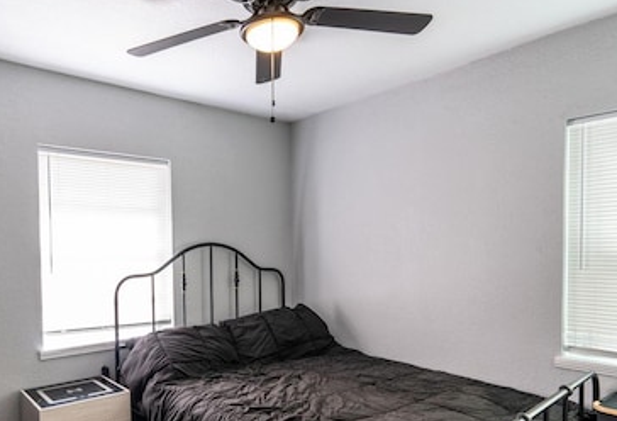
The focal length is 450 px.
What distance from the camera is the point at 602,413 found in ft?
7.03

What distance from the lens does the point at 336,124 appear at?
376 centimetres

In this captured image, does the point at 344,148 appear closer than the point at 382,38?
No

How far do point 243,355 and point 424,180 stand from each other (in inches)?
65.6

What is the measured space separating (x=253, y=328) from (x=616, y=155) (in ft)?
7.32

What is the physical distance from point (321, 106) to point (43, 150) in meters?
2.05

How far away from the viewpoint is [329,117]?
12.5 ft

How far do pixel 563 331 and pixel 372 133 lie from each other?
174cm

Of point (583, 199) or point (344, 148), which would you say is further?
point (344, 148)

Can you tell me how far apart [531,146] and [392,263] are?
1073mm

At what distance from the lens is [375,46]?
8.82ft

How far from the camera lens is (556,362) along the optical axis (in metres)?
2.59

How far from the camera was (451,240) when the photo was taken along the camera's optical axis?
3.05 m

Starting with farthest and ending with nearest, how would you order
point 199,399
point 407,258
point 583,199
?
point 407,258, point 583,199, point 199,399

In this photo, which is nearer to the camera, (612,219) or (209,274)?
(612,219)

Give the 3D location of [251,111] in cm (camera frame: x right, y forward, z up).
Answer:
(-48, 367, 76)

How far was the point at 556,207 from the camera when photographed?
8.84ft

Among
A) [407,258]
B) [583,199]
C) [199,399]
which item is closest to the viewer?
[199,399]

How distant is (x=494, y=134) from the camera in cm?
294

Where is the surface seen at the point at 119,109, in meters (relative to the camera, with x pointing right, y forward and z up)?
(-1.25, 2.90, 0.66)

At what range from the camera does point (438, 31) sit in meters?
2.57

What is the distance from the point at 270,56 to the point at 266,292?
2083mm

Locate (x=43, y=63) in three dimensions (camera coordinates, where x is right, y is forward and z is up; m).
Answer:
(-1.53, 2.49, 0.84)
